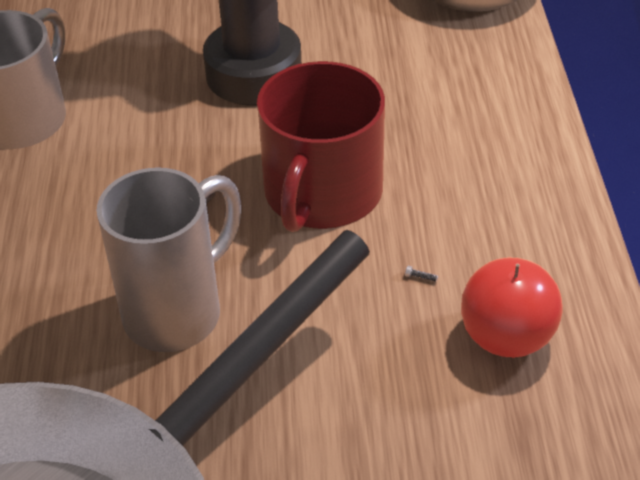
the mug seen at (328, 165) camera distance	0.759 m
viewer distance to the bolt seen at (420, 274)	0.763 m
pixel (55, 385) depth from viewpoint	0.656 m
pixel (43, 246) z-depth	0.797 m
